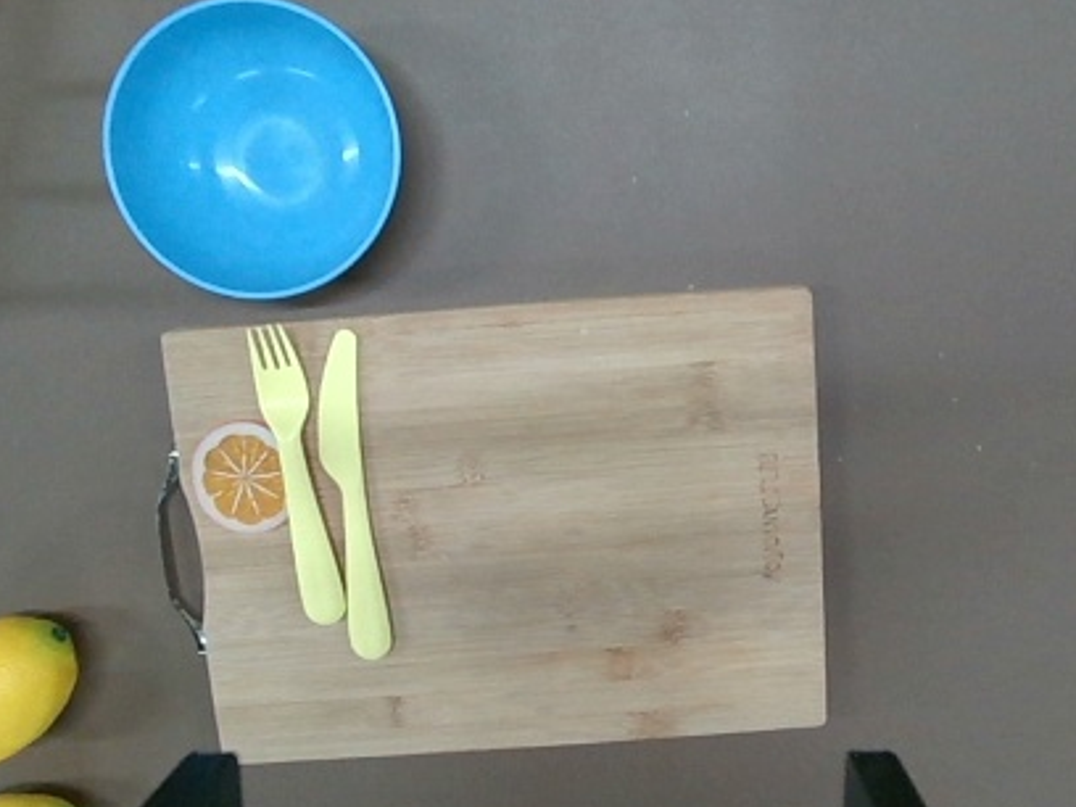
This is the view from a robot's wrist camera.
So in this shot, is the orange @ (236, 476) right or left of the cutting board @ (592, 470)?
Left.
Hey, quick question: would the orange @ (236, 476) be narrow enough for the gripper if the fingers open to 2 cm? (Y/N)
N.
